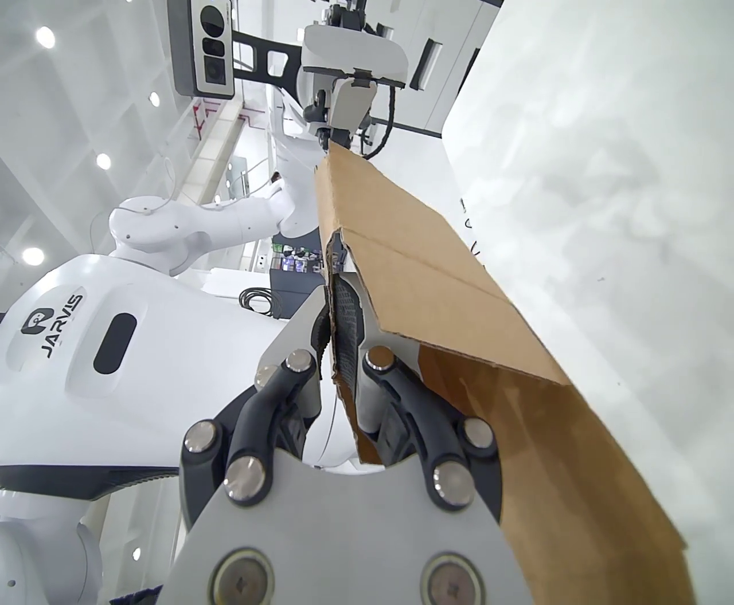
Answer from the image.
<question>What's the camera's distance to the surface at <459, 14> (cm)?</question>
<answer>57.0 centimetres</answer>
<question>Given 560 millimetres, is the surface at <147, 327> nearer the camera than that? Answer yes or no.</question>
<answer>Yes</answer>
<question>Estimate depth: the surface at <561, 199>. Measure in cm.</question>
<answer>27.9 centimetres</answer>
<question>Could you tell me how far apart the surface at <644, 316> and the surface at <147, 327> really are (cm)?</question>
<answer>47.8 centimetres</answer>
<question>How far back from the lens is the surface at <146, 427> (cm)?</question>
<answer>27.9 centimetres</answer>
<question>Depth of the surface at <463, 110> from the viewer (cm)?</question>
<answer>49.1 centimetres</answer>
